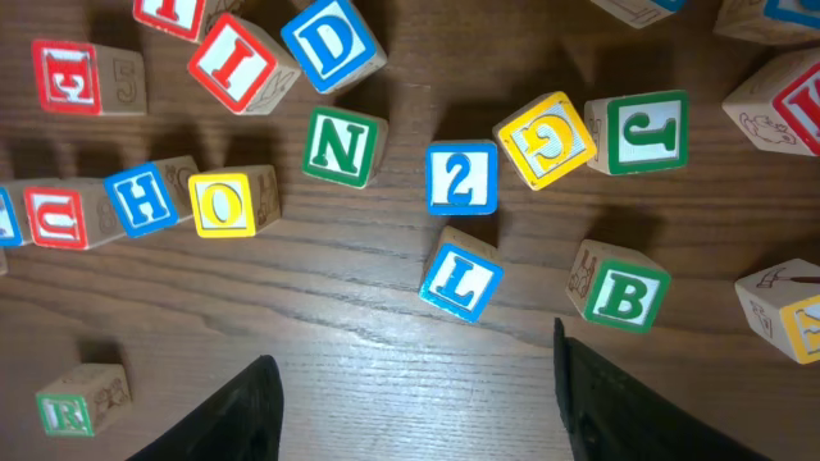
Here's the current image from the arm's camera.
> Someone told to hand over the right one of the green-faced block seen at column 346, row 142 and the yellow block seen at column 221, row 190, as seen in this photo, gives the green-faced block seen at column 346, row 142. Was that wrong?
no
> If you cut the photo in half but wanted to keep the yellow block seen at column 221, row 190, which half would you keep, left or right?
left
